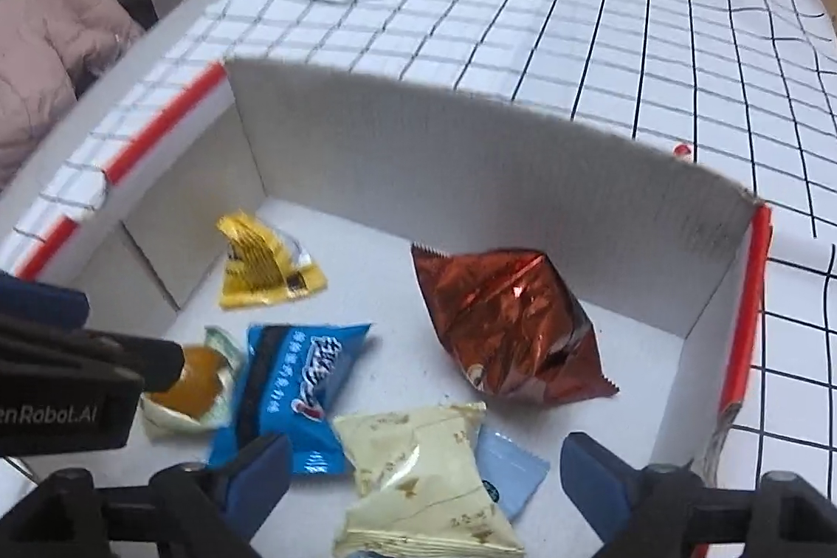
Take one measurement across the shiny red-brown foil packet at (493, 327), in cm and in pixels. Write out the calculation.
Actual span ~ 6.2 cm
Opposite edges: (444, 347), (573, 296)
Span in pixels = sqrt((573 - 444)**2 + (347 - 296)**2) = 139 px
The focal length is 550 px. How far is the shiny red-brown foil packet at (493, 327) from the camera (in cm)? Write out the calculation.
Distance from the camera = focal length * actual span / span in pixels = 550 * 6.2 / 139 = 24.5 cm
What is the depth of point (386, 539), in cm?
18.7
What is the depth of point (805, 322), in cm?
27.7
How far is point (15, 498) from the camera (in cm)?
24.5
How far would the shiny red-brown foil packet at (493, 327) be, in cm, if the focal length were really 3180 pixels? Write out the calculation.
Distance from the camera = focal length * actual span / span in pixels = 3180 * 6.2 / 139 = 141.8 cm
